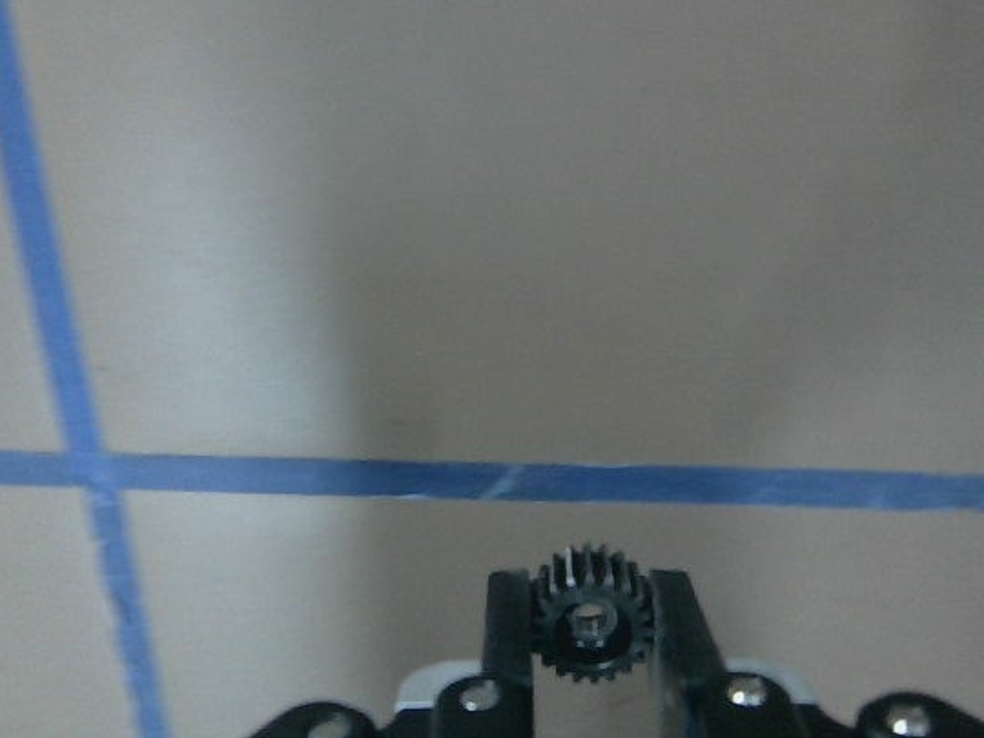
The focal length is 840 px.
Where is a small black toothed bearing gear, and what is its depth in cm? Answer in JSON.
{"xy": [593, 594], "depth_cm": 14.4}
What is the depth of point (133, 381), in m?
0.208
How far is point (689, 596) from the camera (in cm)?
13.9
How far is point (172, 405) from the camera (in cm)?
20.9
